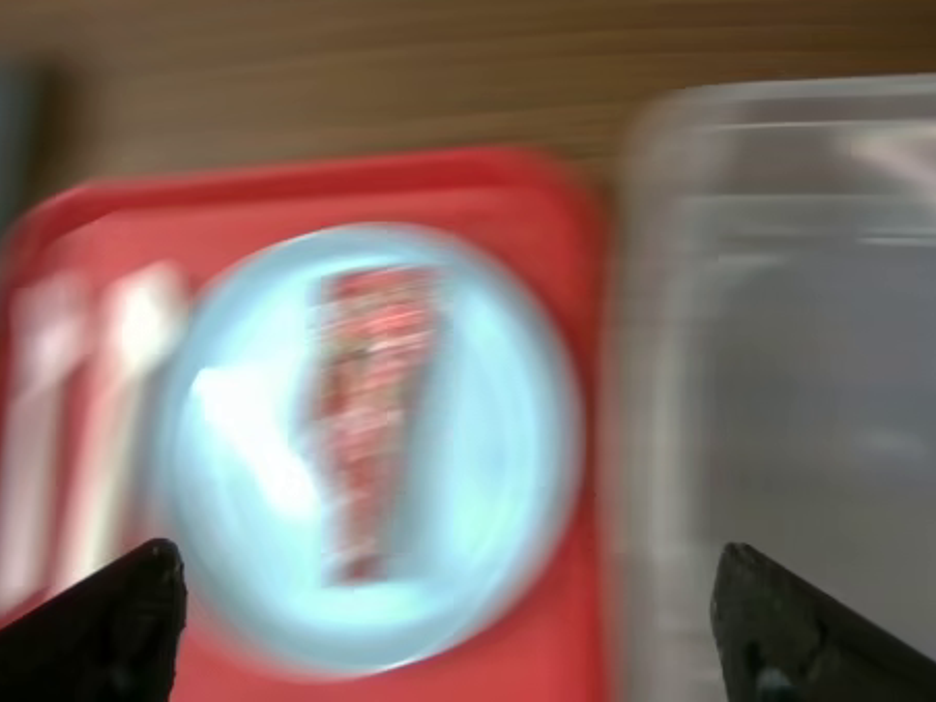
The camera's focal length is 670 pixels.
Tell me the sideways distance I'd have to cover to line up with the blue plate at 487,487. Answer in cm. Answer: right: 1.5 cm
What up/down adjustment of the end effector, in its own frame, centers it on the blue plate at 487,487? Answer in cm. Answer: down: 10.1 cm
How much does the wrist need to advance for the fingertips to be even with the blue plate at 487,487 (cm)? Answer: approx. 14.8 cm
